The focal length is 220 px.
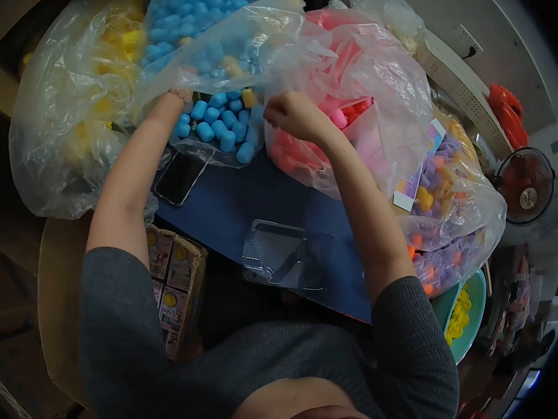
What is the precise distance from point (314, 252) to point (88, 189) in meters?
0.540

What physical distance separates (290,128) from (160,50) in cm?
36.9

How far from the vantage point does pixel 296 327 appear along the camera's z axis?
0.312 metres

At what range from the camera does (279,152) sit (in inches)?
16.30

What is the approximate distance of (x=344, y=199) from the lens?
12.59 inches

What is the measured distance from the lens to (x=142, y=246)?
244mm

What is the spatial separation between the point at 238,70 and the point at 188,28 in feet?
0.532

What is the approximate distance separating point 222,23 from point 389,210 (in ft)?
1.655

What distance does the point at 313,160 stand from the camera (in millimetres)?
414

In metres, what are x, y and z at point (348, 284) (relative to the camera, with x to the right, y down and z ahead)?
(0.168, 0.178, 0.474)

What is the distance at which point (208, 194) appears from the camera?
1.406 feet

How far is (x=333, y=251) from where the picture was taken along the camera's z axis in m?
0.471

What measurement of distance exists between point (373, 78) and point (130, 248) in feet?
1.271

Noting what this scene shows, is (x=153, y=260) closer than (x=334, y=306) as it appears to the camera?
No

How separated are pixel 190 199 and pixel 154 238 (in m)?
0.389

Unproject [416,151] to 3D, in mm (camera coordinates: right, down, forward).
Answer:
(219, -87, 280)

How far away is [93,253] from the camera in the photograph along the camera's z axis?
171mm

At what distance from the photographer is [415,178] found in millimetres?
470

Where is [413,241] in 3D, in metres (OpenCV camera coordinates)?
(0.392, 0.095, 0.532)

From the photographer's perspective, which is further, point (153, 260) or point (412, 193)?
point (153, 260)
